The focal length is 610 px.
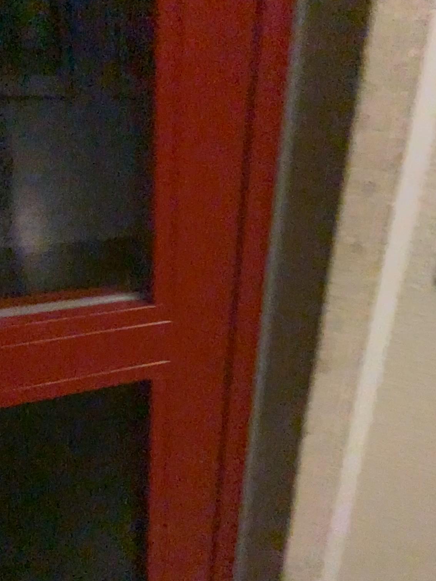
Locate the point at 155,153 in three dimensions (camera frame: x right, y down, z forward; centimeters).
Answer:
(-6, -13, 59)

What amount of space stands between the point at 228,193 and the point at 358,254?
0.14m

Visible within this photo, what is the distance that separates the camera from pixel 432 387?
0.81 m

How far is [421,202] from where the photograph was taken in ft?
2.15

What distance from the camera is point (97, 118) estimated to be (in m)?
3.21

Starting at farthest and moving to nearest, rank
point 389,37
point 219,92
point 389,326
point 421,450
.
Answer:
point 421,450 > point 389,326 > point 219,92 > point 389,37

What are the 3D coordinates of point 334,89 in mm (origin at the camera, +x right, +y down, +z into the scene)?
(107, -183, 560)

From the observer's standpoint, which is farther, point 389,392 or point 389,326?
point 389,392

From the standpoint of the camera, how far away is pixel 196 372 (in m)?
0.69

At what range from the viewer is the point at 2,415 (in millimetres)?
2164

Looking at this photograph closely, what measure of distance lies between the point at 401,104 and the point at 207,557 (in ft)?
2.10

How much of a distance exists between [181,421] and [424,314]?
320mm

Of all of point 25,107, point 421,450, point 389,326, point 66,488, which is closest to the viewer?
point 389,326

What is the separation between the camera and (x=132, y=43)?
121 inches

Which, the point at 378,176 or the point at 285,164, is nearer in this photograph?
the point at 378,176

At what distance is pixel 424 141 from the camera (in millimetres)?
604

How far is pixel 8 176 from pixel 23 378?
9.11 feet

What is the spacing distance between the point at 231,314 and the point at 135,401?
5.12 ft

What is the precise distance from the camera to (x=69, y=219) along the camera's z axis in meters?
3.37

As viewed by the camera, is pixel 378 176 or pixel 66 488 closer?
pixel 378 176

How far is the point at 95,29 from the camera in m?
3.01

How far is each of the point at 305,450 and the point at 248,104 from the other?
1.30 feet

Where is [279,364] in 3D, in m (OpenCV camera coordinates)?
(0.07, 0.09, 0.71)
